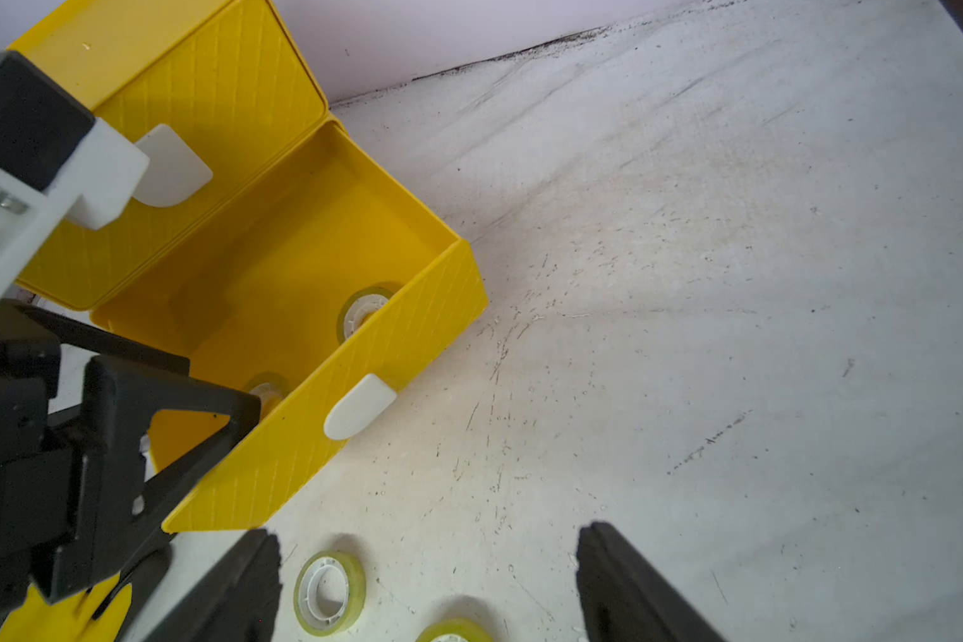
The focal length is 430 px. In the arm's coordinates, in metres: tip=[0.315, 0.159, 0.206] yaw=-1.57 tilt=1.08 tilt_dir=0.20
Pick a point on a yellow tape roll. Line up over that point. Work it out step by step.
Yellow tape roll: at (323, 620)
Where the gripper would land: (540, 585)
Gap right in the image ≈ -0.131 m
Gap up in the image ≈ -0.018 m
Image right, in the arm's axes = (cos(yaw), sin(yaw)) = (cos(-1.57), sin(-1.57)) = (0.001, -1.000)
Image up, in the arm's axes = (-sin(yaw), cos(yaw)) = (1.000, 0.001)
Move = gap right * image right + gap up * image up = -0.131 * (0.001, -1.000) + (-0.018) * (1.000, 0.001) = (-0.018, 0.131) m
Target = tip + move = (0.315, 0.159) + (-0.018, 0.131) = (0.297, 0.290) m
Length of the move = sqrt((-0.018)^2 + 0.131^2) = 0.132 m
Lined up before the move (within 0.02 m)? 0.132 >= 0.02, so no
